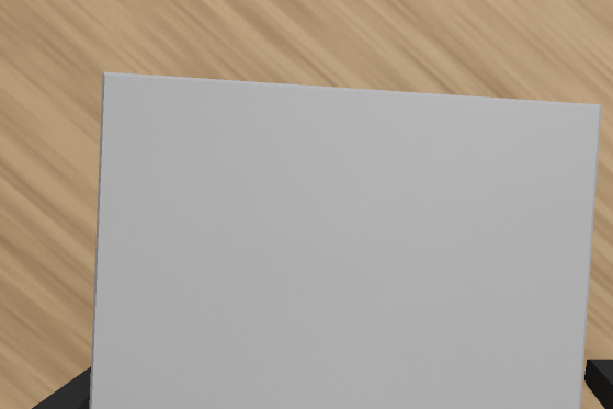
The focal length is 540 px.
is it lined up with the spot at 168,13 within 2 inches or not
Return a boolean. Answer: False
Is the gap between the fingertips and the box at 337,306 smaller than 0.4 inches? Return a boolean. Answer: False
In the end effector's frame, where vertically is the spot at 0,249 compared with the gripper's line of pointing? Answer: 0.9 inches up
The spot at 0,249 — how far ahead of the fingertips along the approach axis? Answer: 0.8 inches
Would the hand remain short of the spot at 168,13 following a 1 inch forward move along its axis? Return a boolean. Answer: True
